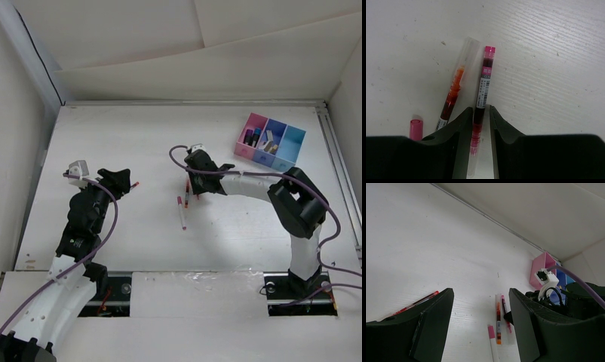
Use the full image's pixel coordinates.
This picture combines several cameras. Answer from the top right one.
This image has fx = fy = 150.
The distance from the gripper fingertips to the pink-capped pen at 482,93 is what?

roughly 17 millimetres

